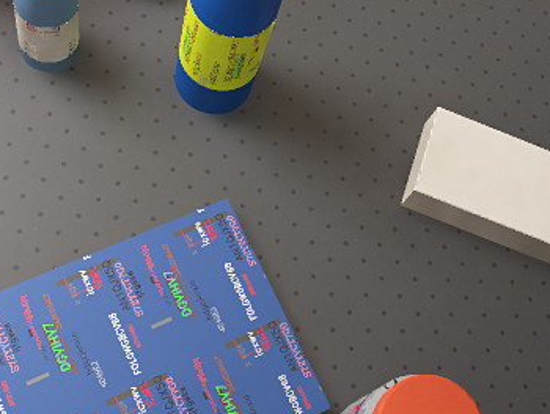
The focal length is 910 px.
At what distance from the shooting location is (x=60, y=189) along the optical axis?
0.652m

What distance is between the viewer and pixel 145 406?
0.598 meters

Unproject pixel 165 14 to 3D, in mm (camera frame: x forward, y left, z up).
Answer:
(716, 86, 151)

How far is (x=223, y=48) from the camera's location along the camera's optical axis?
1.971ft

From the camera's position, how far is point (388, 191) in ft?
2.293

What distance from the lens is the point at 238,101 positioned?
0.687 meters

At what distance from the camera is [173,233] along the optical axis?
25.20 inches

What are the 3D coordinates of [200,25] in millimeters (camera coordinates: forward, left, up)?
(592, 49, 118)

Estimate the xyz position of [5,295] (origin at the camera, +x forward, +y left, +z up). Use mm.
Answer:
(605, 175, -57)

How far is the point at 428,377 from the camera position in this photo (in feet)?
1.783

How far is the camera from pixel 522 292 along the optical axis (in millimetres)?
690

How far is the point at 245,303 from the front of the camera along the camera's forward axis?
2.076 feet
